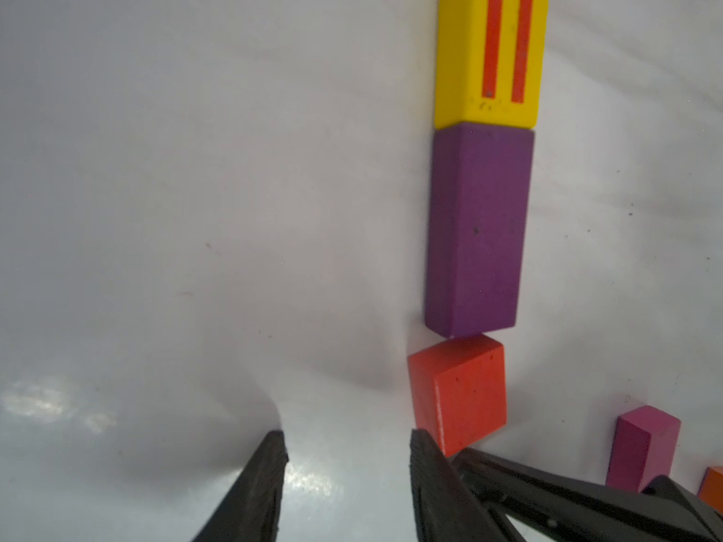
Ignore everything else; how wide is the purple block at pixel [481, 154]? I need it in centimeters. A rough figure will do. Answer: 3cm, roughly.
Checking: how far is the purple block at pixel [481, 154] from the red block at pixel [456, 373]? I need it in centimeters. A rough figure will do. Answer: roughly 6cm
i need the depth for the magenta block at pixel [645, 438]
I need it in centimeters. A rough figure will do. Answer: The depth is 16cm.
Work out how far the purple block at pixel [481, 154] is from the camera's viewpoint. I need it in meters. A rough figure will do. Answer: The depth is 0.09m.
